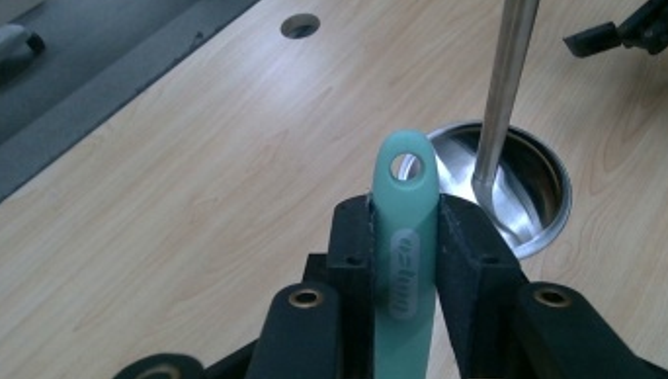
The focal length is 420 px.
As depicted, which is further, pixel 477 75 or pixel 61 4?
pixel 61 4

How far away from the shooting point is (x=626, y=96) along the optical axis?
388 mm

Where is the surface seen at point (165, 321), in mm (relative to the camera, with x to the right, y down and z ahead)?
(-135, 106, 344)

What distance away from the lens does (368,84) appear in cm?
45.2

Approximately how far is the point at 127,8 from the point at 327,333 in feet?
6.493

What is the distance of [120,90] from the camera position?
1447 millimetres

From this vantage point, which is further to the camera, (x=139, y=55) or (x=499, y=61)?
(x=139, y=55)

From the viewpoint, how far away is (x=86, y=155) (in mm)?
462

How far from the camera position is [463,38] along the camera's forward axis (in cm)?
46.8

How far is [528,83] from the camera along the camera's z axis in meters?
0.416

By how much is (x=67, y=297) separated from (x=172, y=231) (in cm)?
10.1

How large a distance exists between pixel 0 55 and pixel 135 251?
159.8cm

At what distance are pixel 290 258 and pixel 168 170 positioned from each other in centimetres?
16.7

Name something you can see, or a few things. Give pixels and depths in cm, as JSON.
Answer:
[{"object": "teal handle", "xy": [407, 266], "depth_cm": 10.4}]

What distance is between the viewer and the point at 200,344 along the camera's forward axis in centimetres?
32.8

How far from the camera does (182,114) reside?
47.3 cm

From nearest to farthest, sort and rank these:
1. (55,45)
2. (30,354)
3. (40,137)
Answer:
(30,354)
(40,137)
(55,45)

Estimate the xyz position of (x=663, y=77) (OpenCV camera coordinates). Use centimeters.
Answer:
(31.9, -10.9, 39.2)
